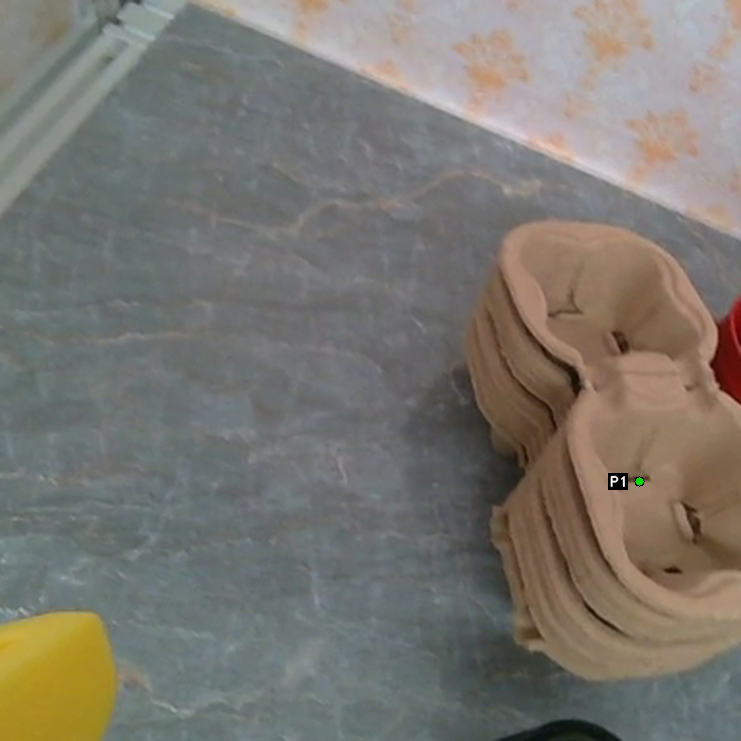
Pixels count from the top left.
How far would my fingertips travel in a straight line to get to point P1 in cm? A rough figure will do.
27 centimeters
